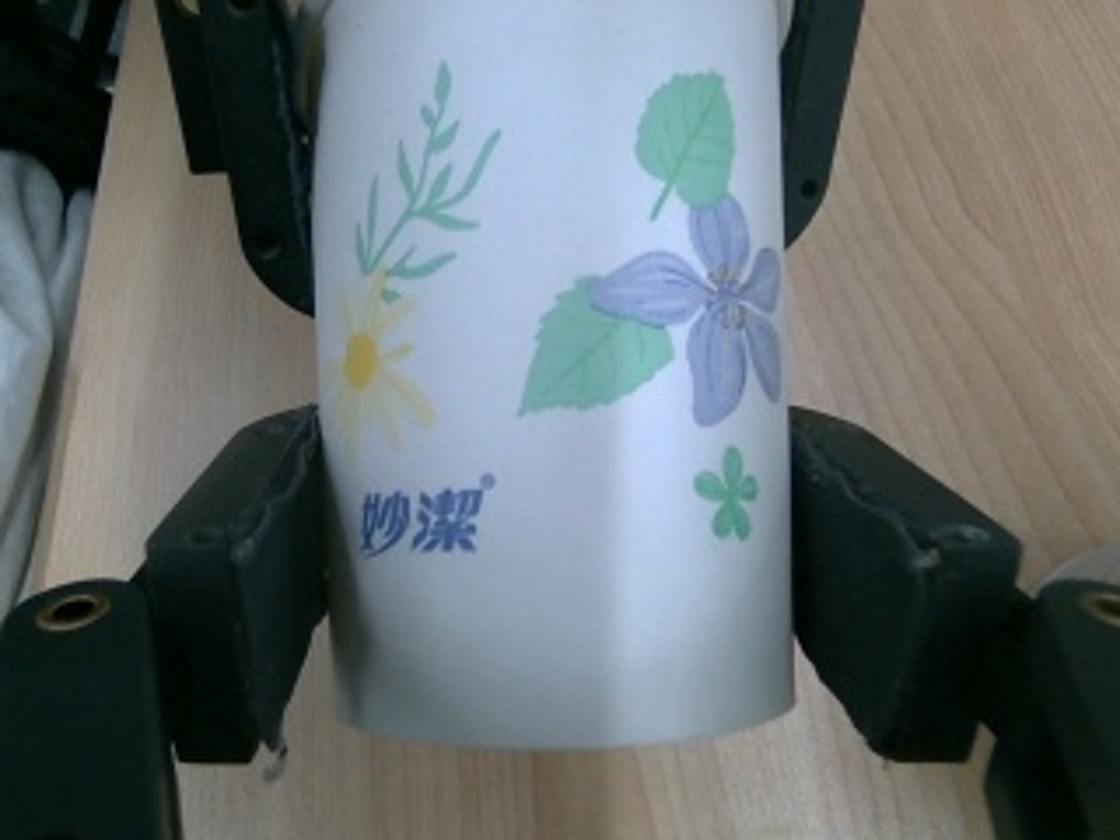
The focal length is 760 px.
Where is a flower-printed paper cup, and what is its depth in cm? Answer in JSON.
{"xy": [547, 190], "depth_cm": 6.6}
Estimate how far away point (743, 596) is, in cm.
7.3
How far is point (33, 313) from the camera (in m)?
0.206
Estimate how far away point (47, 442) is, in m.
0.200
